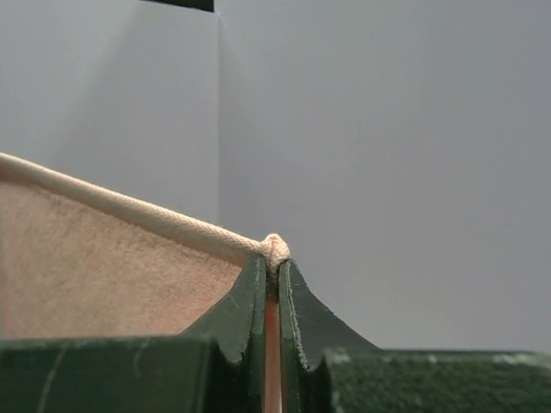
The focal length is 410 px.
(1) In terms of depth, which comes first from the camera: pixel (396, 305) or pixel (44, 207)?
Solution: Pixel (44, 207)
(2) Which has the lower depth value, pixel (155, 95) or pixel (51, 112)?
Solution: Pixel (51, 112)
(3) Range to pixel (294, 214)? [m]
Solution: 0.965 meters
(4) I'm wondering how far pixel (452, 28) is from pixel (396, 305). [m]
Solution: 0.514 meters
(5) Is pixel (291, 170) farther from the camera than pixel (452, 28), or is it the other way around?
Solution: Pixel (291, 170)
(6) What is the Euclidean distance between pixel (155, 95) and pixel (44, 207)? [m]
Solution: 0.768 meters
